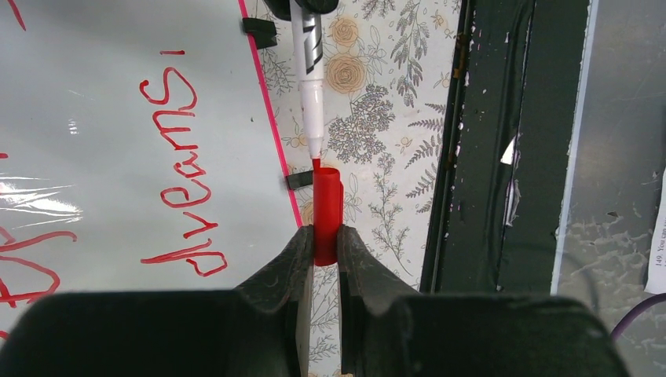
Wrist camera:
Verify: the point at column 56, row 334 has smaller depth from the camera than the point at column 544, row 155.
Yes
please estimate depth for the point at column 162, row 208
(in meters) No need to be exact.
0.23 m
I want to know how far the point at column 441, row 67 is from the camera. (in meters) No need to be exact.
0.34 m
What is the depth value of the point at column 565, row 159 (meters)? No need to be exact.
0.35 m
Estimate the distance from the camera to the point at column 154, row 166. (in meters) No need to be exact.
0.23 m
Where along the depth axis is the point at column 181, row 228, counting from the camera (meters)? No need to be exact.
0.24 m
